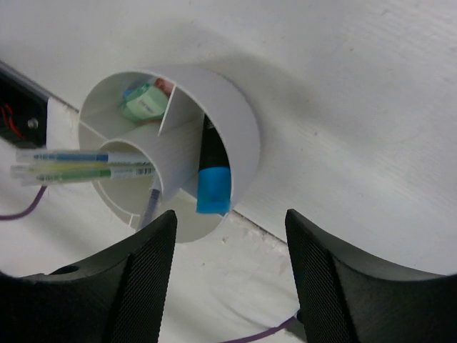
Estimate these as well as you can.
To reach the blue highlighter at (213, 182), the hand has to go left.
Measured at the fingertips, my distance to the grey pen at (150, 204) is 6.9 centimetres.
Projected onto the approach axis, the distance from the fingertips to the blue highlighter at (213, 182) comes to 4.7 centimetres.
